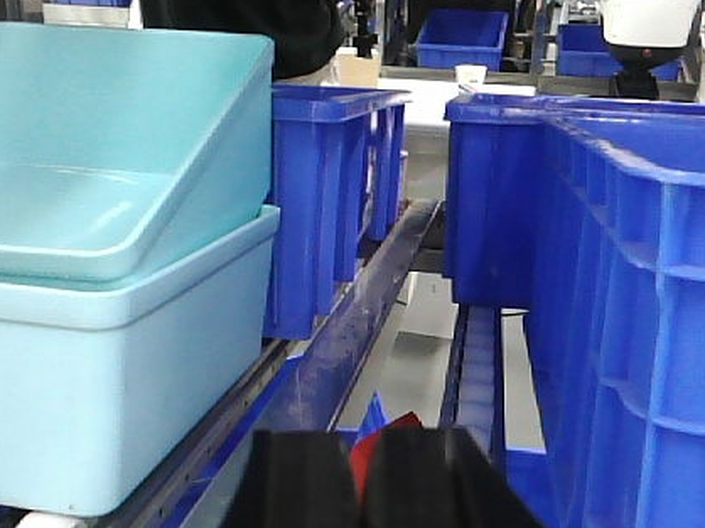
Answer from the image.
In this photo, does the spot at pixel (147, 353) lie less than 80 cm from the point the shot was taken from? Reply YES or NO.
YES.
If I'm looking through this camera, how far away is the spot at pixel (277, 454), in centimeters? Round it.
11
Please report the distance between the lens and the spot at pixel (360, 312). Answer in centimeters. Round it.
61
What distance separates the spot at pixel (513, 235) from the camera, in centimeters? Round it.
69
Who is nearer to the camera, the spot at pixel (90, 437) or the spot at pixel (663, 258)?
spot at pixel (663, 258)
Estimate the camera's range to the spot at pixel (31, 404). Answer in centimeters. Round it.
34
distance from the spot at pixel (31, 404) to the spot at pixel (360, 312), in centimeters? Round it.
30
